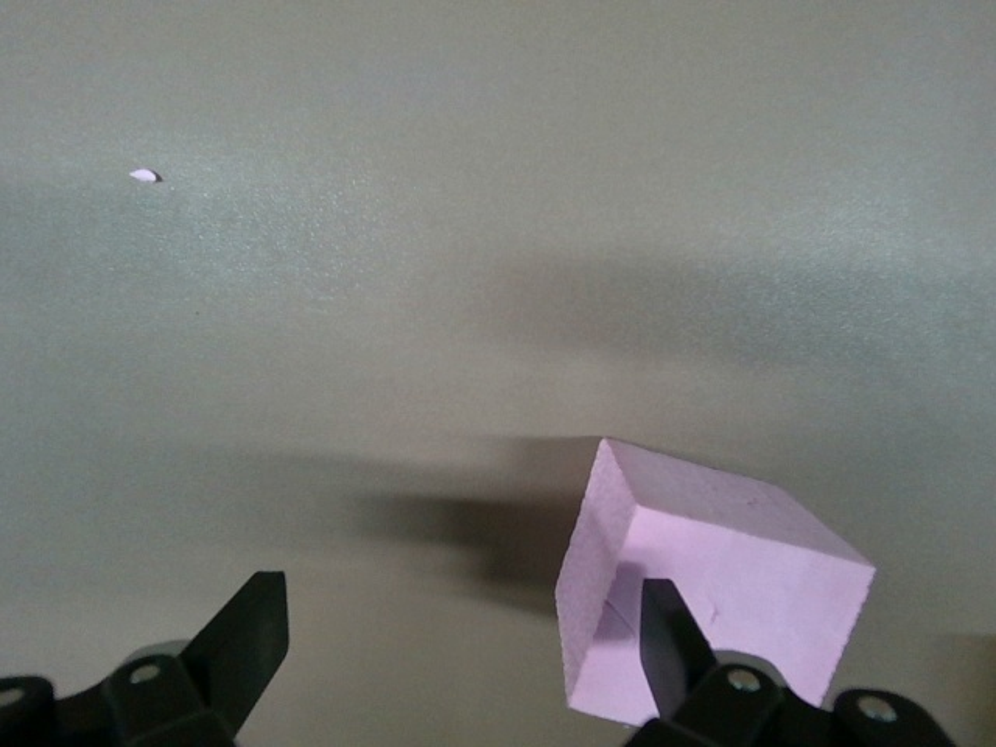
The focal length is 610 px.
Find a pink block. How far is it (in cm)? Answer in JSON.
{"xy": [772, 587], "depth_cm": 15.0}
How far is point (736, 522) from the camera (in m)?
0.155
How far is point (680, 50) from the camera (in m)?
0.181
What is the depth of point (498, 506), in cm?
21.0
